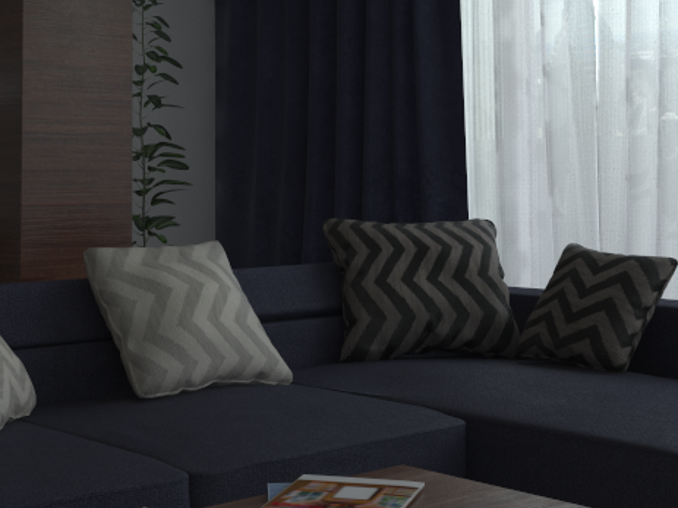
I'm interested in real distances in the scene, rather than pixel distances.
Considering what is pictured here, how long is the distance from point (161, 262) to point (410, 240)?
36.7 inches

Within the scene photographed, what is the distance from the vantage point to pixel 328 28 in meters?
5.68

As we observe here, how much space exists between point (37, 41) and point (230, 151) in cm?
183

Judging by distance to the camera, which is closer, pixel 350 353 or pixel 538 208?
pixel 350 353

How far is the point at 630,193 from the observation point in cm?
459

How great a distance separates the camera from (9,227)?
4.51 metres

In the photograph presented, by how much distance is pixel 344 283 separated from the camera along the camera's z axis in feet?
13.5

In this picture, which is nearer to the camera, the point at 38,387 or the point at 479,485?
the point at 479,485

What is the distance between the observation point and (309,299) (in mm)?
4075

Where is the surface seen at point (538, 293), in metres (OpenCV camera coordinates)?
(0.63, 0.12, 4.18)

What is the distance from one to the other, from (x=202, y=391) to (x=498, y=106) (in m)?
2.08

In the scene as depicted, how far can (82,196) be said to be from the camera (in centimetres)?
461

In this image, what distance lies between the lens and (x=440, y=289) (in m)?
4.07

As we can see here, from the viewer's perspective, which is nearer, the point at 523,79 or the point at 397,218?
the point at 523,79

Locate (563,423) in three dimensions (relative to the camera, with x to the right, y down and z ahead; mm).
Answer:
(519, 388, 3091)

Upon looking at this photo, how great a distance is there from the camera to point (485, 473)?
323cm

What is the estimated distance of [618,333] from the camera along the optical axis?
3719mm

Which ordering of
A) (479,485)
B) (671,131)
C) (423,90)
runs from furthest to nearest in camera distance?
(423,90)
(671,131)
(479,485)

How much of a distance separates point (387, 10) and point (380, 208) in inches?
32.9

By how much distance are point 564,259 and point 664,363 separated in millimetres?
432

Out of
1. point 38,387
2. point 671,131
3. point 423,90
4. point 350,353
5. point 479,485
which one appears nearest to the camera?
point 479,485

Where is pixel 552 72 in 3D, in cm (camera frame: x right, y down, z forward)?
(80, -68, 483)

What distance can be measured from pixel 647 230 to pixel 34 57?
2240 mm
